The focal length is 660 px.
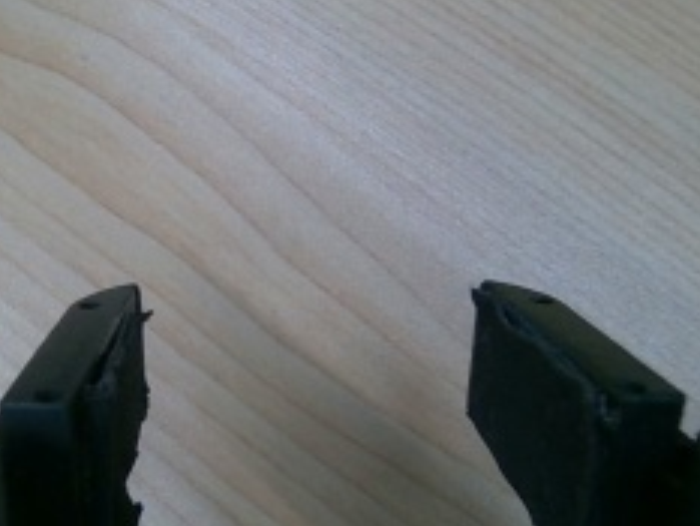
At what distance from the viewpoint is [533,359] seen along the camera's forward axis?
8.1 cm

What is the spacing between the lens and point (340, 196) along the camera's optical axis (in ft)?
0.454

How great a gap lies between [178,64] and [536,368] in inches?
4.18

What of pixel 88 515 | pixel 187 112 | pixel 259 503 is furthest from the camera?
pixel 187 112

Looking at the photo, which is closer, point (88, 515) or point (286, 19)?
point (88, 515)

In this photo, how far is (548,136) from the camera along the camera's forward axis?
14.3 cm

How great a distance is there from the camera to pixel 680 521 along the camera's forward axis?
0.224ft

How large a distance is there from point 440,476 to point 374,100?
78 millimetres

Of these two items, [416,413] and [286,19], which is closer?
[416,413]

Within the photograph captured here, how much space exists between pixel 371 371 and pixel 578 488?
60mm

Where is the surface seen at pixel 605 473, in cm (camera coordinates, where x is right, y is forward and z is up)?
(2.6, 7.0, -2.1)

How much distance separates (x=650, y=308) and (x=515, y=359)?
6.1 centimetres

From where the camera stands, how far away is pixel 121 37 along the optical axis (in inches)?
5.81

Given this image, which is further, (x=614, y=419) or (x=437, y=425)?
(x=437, y=425)

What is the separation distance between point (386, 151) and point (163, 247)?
51 mm

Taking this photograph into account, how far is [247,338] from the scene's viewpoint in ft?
0.426

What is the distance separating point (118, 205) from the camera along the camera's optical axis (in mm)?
137

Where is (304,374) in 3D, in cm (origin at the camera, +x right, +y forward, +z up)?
(-0.9, 12.9, -2.2)

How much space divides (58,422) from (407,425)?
0.077 metres

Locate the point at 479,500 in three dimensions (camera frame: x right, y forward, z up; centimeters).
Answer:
(2.3, 12.4, -4.4)

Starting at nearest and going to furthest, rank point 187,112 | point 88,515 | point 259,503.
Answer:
point 88,515
point 259,503
point 187,112

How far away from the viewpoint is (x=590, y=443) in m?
0.070

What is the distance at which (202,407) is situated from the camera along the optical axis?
0.126 m
